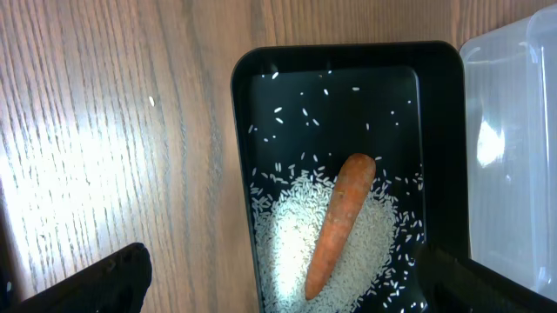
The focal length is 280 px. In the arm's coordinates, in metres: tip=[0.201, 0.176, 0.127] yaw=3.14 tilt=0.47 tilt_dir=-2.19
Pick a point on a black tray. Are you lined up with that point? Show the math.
Black tray: at (406, 75)
Where the gripper would land: (230, 184)
Offset right in the picture ≈ 0.159 m
Offset up in the picture ≈ 0.095 m
Picture right, in the arm's axes = (cos(yaw), sin(yaw)) = (cos(3.14), sin(3.14)) = (-1.000, 0.002)
Picture up, in the arm's axes = (-sin(yaw), cos(yaw)) = (-0.002, -1.000)
Move = offset right × picture right + offset up × picture up = 0.159 × (-1.000, 0.002) + 0.095 × (-0.002, -1.000) = (-0.159, -0.095) m
Target = tip + move = (0.201, 0.176) + (-0.159, -0.095) = (0.042, 0.081) m
Distance to move = √((-0.159)² + (-0.095)²) = 0.185 m
Lined up (within 0.02 m)? 0.185 ≥ 0.02, so no
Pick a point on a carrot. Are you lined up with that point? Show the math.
Carrot: at (357, 174)
Where the gripper would land: (230, 184)
Offset right in the picture ≈ 0.095 m
Offset up in the picture ≈ 0.010 m
Picture right, in the arm's axes = (cos(yaw), sin(yaw)) = (cos(3.14), sin(3.14)) = (-1.000, 0.002)
Picture up, in the arm's axes = (-sin(yaw), cos(yaw)) = (-0.002, -1.000)
Move = offset right × picture right + offset up × picture up = 0.095 × (-1.000, 0.002) + 0.010 × (-0.002, -1.000) = (-0.095, -0.010) m
Target = tip + move = (0.201, 0.176) + (-0.095, -0.010) = (0.106, 0.166) m
Distance to move = √((-0.095)² + (-0.010)²) = 0.096 m
Lined up (within 0.02 m)? 0.096 ≥ 0.02, so no
